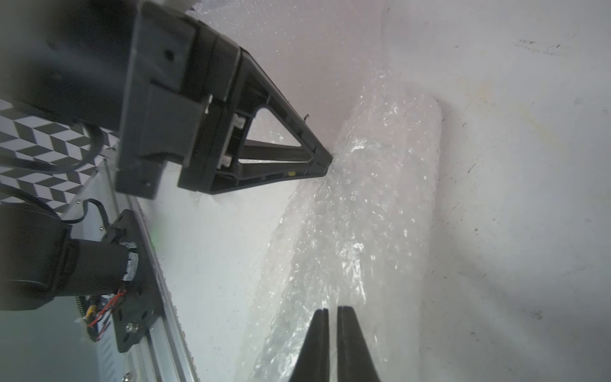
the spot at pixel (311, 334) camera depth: 75 mm.
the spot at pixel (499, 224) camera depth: 147 mm.
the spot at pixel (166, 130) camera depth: 91 mm.
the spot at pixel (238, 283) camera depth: 220 mm.
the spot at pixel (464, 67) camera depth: 189 mm.
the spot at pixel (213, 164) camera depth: 115 mm.
